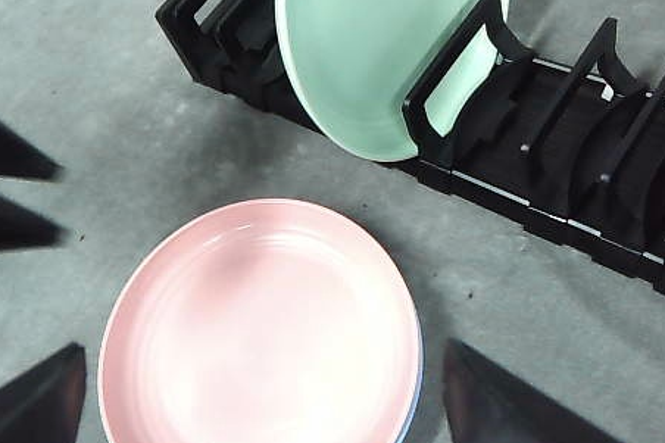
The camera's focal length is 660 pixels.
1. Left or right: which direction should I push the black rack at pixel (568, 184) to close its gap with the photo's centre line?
left
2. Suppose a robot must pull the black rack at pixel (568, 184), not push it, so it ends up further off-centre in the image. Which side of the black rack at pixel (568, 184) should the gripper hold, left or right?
right
